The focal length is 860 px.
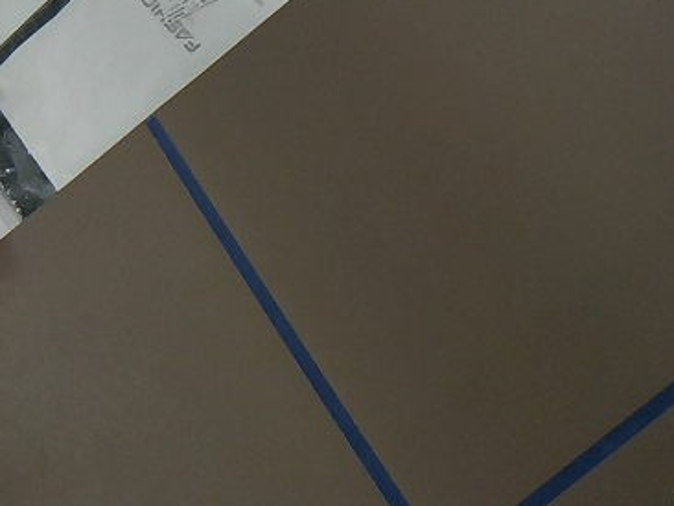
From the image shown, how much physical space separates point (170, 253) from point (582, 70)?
0.318 m

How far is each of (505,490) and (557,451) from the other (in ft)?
0.124

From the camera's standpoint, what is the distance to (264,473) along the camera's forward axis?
0.556m

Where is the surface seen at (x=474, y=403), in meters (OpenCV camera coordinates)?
(0.084, 0.092, 0.519)

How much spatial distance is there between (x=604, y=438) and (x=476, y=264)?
0.436ft

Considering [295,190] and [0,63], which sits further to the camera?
[0,63]

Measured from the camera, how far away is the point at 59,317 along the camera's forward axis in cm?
65.2

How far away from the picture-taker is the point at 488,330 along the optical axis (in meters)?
0.529

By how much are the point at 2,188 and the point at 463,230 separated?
505mm

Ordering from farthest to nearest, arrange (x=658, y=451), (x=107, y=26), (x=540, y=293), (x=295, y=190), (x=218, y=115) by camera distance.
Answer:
(x=107, y=26), (x=218, y=115), (x=295, y=190), (x=540, y=293), (x=658, y=451)

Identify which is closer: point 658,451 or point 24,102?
point 658,451

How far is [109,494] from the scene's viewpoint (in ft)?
1.944

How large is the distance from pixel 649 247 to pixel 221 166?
31.0cm

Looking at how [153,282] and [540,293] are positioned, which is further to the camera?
[153,282]

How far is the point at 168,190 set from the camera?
2.133ft

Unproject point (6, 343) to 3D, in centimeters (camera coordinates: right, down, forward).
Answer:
(-24.6, 6.7, 66.2)

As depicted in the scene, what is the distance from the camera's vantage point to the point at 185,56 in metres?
0.818

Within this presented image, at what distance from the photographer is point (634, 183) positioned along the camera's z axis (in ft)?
1.710

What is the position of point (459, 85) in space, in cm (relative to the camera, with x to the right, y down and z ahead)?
(8.5, -11.6, 58.7)

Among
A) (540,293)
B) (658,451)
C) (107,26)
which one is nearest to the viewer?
(658,451)

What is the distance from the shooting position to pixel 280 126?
63.1 cm

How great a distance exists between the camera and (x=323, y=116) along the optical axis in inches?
24.41
